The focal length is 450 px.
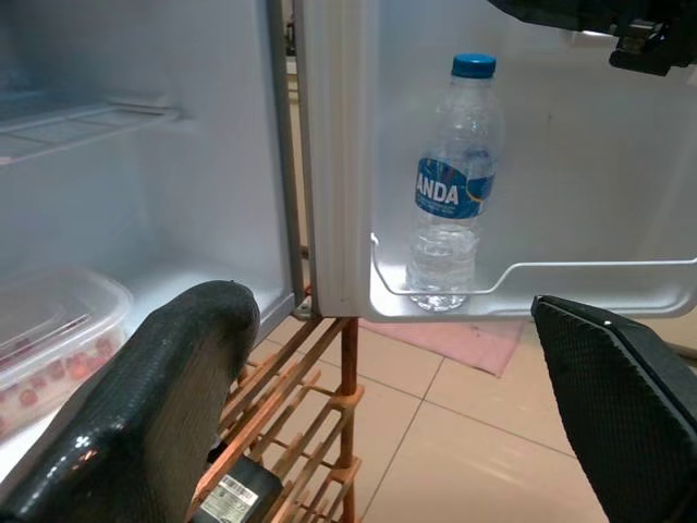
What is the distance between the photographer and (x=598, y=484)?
76 millimetres

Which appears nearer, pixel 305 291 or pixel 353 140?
pixel 353 140

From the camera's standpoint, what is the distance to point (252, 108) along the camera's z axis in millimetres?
407

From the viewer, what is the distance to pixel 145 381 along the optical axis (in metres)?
0.060

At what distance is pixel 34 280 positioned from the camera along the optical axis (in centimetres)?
39.6

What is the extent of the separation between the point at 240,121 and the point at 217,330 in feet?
1.239

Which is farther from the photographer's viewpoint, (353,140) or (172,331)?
(353,140)

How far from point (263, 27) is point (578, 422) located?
0.384 meters

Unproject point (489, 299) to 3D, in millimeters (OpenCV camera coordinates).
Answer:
(129, 35, 420)

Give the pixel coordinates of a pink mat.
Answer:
(468,344)

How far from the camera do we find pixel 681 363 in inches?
2.74

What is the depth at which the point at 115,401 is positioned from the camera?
0.189 ft

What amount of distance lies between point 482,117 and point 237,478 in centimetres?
46.2

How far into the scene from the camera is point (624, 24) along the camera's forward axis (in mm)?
223

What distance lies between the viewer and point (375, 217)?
1.374ft

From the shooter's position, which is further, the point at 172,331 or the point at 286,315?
the point at 286,315

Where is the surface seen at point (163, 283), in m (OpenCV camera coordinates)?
(-0.213, 0.025, 0.504)

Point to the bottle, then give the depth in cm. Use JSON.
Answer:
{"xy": [453, 185], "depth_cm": 34.5}
